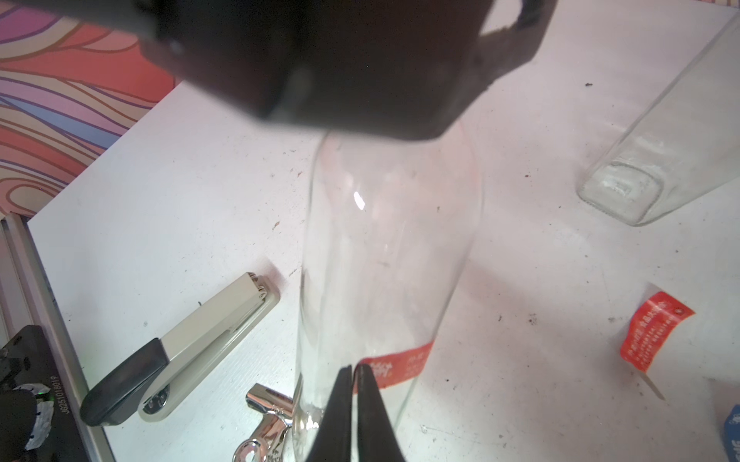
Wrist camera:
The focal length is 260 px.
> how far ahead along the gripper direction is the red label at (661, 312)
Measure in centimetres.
8.1
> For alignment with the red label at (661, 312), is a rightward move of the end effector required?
yes
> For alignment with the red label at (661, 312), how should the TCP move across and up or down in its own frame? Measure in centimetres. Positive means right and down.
[21.7, 4.4]
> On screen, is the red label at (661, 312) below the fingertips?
no
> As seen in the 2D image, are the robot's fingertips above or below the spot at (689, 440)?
above
